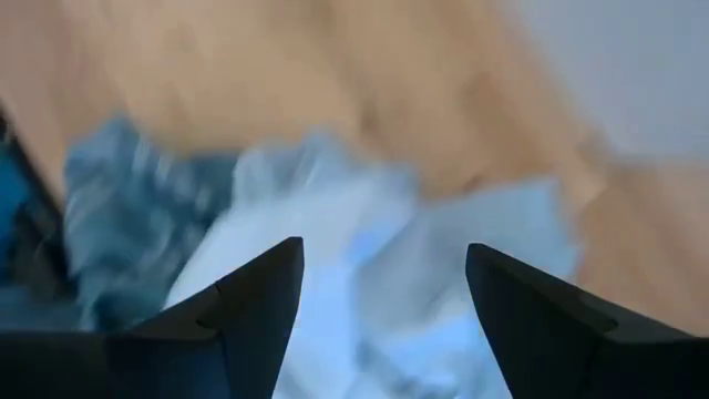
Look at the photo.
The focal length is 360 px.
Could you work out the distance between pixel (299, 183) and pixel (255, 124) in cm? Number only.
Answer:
7.4
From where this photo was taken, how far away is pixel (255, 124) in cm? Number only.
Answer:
34.8
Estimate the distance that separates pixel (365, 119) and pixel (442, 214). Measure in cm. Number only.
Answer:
11.9
